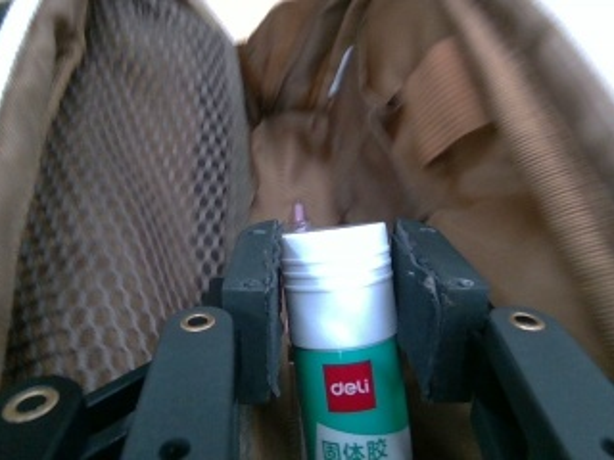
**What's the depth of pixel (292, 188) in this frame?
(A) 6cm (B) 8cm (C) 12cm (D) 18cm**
(D) 18cm

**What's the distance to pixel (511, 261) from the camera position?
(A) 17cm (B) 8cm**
(B) 8cm

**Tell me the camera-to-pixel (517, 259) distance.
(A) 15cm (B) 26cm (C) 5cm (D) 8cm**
(D) 8cm

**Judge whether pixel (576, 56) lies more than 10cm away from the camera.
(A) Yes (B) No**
(B) No

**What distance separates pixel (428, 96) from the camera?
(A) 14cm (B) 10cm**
(B) 10cm

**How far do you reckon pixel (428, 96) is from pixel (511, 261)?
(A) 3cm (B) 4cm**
(B) 4cm

